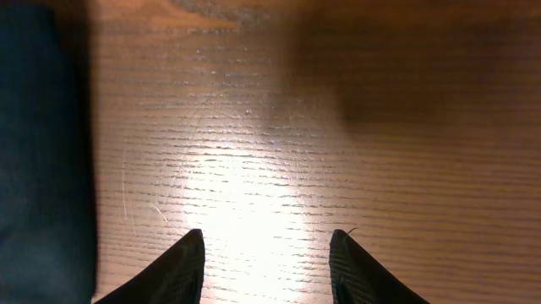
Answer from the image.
- For alignment with the black fabric located at column 47, row 219, would you move the gripper left or right? Tell me briefly.
- The black fabric located at column 47, row 219? left.
- how far in front of the tool tip is the black fabric located at column 47, row 219, along the approach
Roughly is fine. Tell me briefly.
- About 5 centimeters, forward only.
